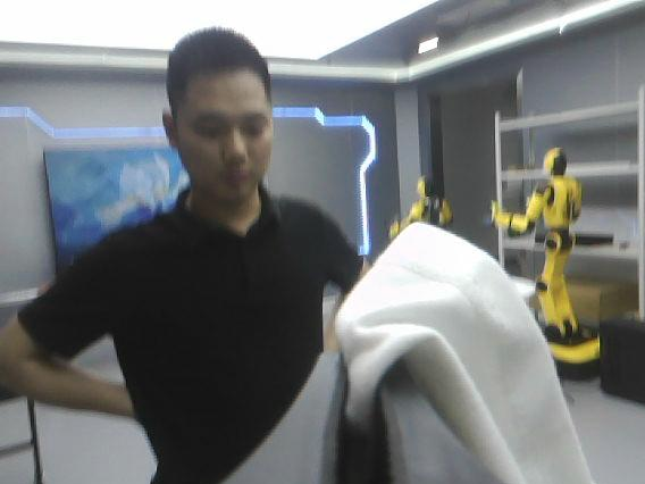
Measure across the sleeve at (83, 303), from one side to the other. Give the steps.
Real size ~ 10.4 cm
Edges: (59, 276), (108, 332)
Size in the image = sqrt((108 - 59)**2 + (332 - 276)**2) = 74 px
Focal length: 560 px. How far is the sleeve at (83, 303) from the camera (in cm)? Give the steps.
Depth = focal length * real size / size in the image = 560 * 10.4 / 74 = 78.7 cm
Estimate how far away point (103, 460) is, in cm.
304.2
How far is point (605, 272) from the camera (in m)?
4.141
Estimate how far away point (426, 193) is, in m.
3.934
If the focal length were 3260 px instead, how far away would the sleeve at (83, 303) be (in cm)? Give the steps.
Depth = focal length * real size / size in the image = 3260 * 10.4 / 74 = 458.2 cm
